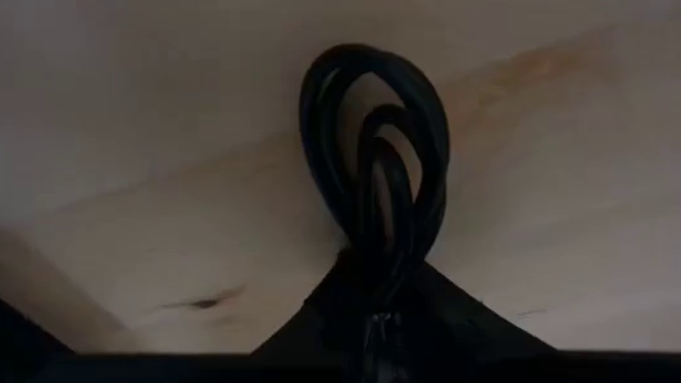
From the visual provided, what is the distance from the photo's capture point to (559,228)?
0.10 meters

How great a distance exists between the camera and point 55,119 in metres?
0.08

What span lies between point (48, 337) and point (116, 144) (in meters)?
0.08

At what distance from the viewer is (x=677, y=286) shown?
0.397 ft

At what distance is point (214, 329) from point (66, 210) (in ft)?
0.19

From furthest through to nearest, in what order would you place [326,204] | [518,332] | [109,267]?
[109,267]
[326,204]
[518,332]

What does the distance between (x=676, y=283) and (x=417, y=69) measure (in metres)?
0.11

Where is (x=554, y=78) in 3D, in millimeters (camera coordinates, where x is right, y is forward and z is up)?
(41, 80, 22)

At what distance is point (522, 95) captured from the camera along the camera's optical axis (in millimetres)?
82

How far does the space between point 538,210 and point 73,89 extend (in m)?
0.10

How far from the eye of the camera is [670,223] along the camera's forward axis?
105mm

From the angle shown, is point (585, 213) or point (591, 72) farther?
point (585, 213)

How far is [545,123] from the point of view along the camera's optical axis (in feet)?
0.28

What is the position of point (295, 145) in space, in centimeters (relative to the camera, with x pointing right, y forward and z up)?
(-0.9, 8.8, 1.0)

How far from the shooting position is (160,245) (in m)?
0.11

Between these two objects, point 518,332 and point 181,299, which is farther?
point 181,299

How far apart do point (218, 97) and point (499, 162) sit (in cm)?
6.1

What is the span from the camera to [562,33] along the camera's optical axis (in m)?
0.07

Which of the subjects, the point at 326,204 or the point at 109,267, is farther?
the point at 109,267

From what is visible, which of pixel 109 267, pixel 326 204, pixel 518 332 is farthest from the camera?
pixel 109 267

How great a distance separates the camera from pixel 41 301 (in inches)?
4.73

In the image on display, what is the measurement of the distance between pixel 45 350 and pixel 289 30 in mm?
127

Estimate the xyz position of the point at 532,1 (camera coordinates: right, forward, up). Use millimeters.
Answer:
(33, 71, 33)
